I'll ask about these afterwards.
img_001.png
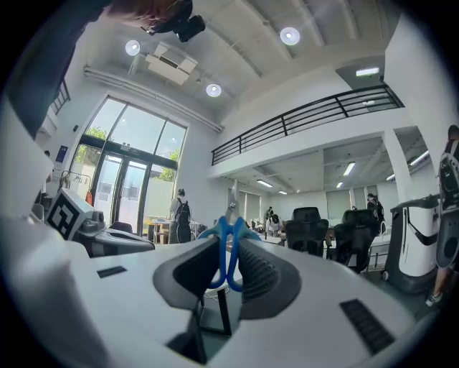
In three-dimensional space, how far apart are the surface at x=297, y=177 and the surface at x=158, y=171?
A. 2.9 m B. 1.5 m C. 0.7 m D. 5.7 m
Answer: D. 5.7 m
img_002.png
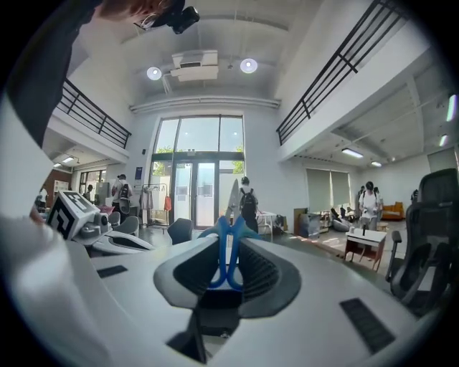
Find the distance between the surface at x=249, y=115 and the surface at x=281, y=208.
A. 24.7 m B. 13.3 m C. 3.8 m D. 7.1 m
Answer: C. 3.8 m
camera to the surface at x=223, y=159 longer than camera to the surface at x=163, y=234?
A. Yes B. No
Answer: A. Yes
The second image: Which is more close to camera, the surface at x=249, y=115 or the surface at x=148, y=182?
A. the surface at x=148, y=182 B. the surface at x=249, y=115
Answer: A. the surface at x=148, y=182
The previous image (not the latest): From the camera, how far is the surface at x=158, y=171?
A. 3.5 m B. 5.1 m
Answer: A. 3.5 m
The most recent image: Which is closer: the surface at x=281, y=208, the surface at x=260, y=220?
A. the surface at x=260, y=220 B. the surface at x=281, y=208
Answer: A. the surface at x=260, y=220
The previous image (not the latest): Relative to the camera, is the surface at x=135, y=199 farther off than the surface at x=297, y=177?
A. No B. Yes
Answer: A. No
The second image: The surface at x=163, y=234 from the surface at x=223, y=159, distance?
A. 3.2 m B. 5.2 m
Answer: A. 3.2 m
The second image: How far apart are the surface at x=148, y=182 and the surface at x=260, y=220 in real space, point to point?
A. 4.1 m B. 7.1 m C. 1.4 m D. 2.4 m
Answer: A. 4.1 m
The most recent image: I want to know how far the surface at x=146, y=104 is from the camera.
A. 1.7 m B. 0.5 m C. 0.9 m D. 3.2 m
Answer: D. 3.2 m
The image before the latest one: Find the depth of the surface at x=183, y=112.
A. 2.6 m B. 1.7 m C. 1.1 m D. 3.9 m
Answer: D. 3.9 m
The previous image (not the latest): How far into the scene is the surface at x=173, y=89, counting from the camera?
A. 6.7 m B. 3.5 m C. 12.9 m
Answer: B. 3.5 m
